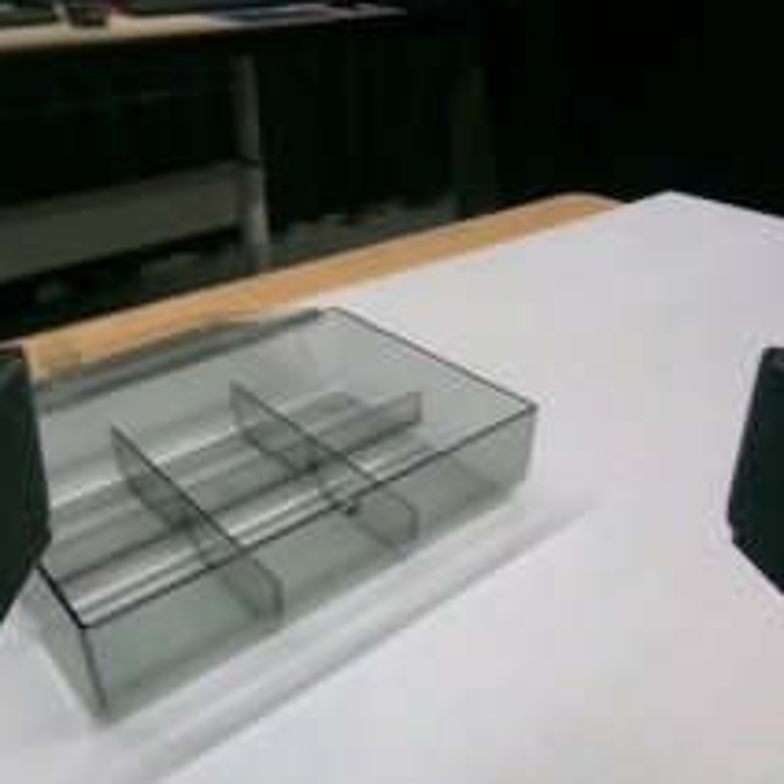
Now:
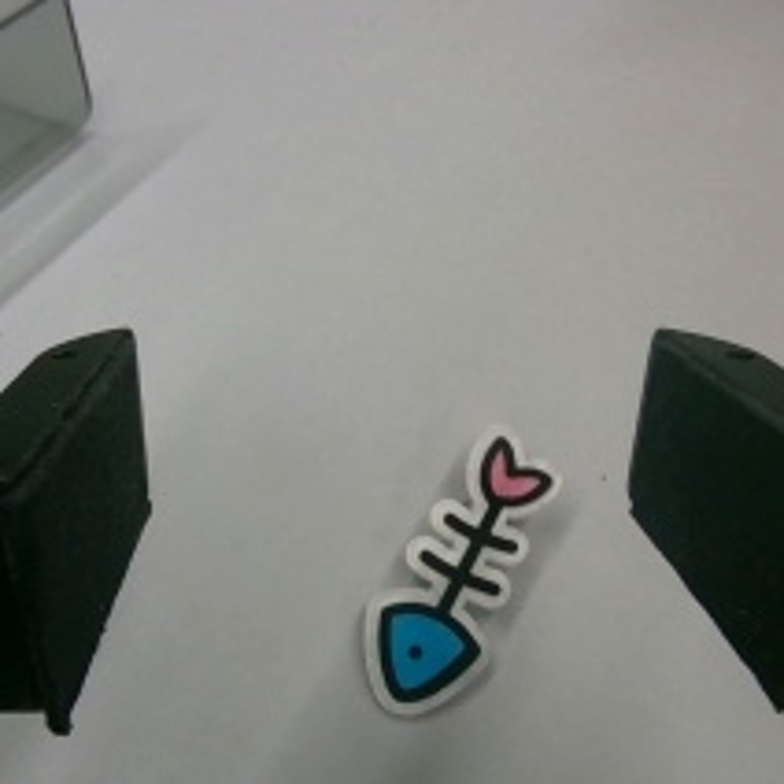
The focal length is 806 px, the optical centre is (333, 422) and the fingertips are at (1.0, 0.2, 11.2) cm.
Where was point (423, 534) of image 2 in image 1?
out of view
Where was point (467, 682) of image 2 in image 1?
out of view
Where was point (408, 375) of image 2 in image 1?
[760, 728]
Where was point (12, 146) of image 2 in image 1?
[463, 493]
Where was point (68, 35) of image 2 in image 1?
[528, 436]
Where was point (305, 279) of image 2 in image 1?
[674, 635]
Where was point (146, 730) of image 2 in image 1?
out of view
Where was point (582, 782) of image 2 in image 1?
out of view
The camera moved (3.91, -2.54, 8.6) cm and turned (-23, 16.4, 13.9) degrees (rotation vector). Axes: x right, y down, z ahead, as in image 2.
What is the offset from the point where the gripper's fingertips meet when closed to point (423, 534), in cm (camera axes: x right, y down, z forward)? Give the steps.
In image 1: out of view, so can't triangulate
Depth by eye ≈ 15.7 cm
Right of the camera = (x - centre x) · depth / focal length = (423 - 333) · 15.7 / 806 = 1.8 cm
Down from the camera = (y - centre y) · depth / focal length = (534 - 422) · 15.7 / 806 = 2.2 cm
From the fingertips = (right, down, depth) - fingertips = (1.8, 2.2, 15.7) - (1.0, 0.2, 11.2) = (0.8, 2.0, 4.5) cm
Would closing now pinch that exact spot? no
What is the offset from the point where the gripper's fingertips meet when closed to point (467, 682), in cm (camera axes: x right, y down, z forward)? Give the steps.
In image 1: out of view, so can't triangulate
Depth by eye ≈ 13.8 cm
Right of the camera = (x - centre x) · depth / focal length = (467 - 333) · 13.8 / 806 = 2.3 cm
Down from the camera = (y - centre y) · depth / focal length = (682 - 422) · 13.8 / 806 = 4.5 cm
From the fingertips = (right, down, depth) - fingertips = (2.3, 4.5, 13.8) - (1.0, 0.2, 11.2) = (1.3, 4.3, 2.6) cm
Would closing now pinch that exact spot? no
